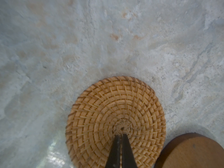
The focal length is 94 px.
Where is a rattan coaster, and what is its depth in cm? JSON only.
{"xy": [103, 109], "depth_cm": 9.3}
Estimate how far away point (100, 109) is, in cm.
9.3
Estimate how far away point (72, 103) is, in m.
0.09
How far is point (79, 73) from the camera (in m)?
0.09
